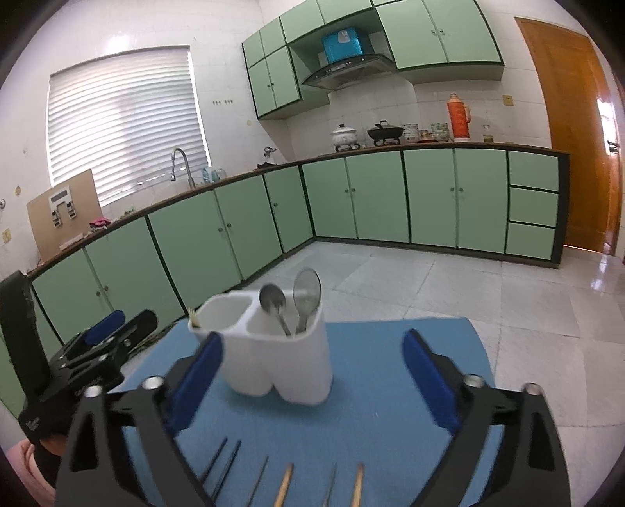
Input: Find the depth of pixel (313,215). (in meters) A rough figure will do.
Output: 2.22 m
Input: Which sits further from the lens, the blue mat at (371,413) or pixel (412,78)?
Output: Pixel (412,78)
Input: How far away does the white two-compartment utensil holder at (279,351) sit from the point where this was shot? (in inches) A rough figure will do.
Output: 8 in
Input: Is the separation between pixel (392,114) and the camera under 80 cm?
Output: No
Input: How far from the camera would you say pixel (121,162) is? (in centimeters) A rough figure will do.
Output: 129 cm
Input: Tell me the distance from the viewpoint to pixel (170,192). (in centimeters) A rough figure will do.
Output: 166 cm
